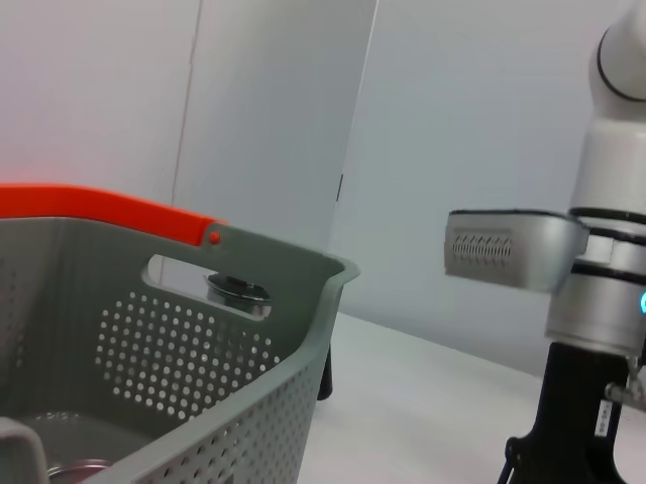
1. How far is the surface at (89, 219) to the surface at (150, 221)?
49 millimeters
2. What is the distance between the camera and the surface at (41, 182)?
457 millimeters
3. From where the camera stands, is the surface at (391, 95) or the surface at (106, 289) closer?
the surface at (106, 289)
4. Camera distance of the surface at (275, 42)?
682 millimeters
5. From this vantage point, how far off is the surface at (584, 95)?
817 millimeters
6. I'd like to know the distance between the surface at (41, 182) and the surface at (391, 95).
563 millimeters
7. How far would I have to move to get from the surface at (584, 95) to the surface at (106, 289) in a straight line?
658 millimeters
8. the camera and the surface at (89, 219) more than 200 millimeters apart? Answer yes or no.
yes
